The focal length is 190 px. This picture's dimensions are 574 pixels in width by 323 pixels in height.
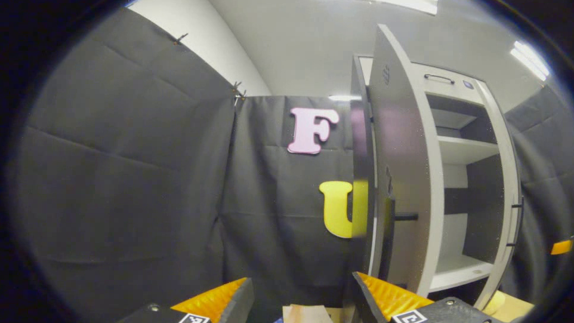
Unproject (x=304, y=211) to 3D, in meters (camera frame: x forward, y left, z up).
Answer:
(0.830, -0.076, -0.253)

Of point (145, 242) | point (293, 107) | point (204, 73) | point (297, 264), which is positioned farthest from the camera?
point (293, 107)

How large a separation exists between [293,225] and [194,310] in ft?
2.55

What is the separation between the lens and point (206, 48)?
0.93 m

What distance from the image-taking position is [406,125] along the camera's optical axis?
8.51 inches

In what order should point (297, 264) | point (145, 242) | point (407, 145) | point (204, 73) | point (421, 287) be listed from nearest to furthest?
point (421, 287) < point (407, 145) < point (145, 242) < point (297, 264) < point (204, 73)

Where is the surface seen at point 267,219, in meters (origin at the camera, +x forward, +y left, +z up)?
(0.816, 0.092, -0.293)

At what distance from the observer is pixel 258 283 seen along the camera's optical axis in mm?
700

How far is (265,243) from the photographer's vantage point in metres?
0.77

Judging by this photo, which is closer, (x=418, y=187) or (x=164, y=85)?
(x=418, y=187)

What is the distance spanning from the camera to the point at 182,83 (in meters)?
0.70

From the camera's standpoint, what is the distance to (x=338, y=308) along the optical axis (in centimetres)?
56.8

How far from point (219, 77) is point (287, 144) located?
2.023 feet

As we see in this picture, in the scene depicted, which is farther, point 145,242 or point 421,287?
point 145,242

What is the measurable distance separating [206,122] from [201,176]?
299 mm

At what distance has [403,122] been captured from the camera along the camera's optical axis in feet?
0.73

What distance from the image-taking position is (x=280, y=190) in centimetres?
87.2

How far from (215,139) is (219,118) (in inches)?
5.84

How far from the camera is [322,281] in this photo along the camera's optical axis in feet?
2.26

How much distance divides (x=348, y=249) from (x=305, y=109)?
33.48 inches

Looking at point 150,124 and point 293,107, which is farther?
point 293,107

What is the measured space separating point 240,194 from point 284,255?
37.8 centimetres

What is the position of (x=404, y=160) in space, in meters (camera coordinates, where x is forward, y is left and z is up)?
(0.226, -0.159, 0.005)
